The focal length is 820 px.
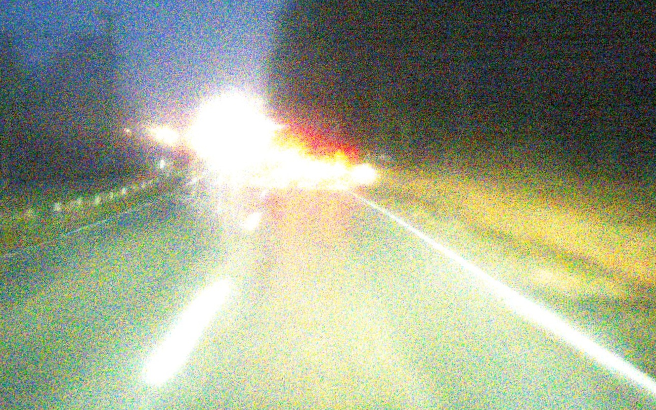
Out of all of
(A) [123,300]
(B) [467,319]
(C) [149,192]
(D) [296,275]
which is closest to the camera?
(B) [467,319]

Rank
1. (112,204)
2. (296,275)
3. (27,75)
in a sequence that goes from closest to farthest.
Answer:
(296,275) < (27,75) < (112,204)

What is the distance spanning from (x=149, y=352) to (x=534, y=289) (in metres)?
4.77

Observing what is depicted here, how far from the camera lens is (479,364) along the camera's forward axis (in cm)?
618

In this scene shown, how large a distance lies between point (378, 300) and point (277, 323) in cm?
156

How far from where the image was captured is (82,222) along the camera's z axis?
18.1 m

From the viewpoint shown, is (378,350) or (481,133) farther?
(481,133)

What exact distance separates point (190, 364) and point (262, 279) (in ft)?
11.9

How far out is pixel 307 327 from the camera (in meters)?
7.53

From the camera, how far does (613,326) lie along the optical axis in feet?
24.8

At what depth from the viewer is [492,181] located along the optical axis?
979 inches

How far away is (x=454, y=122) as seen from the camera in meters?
37.3

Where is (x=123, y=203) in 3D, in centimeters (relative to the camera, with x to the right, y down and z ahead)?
(-581, -4, 2321)

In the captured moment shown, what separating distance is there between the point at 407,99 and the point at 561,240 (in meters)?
36.6

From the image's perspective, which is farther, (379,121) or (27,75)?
(379,121)

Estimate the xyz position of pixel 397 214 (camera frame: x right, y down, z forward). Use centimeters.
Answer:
(184, 24, 2151)

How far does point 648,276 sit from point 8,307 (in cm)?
728

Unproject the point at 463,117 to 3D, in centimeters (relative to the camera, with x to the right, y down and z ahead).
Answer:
(679, -419, 4079)

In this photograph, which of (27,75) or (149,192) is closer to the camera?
(27,75)

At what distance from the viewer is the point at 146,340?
677 centimetres

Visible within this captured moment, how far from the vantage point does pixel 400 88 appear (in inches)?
1964

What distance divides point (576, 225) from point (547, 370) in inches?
326

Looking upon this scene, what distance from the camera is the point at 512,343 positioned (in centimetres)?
696
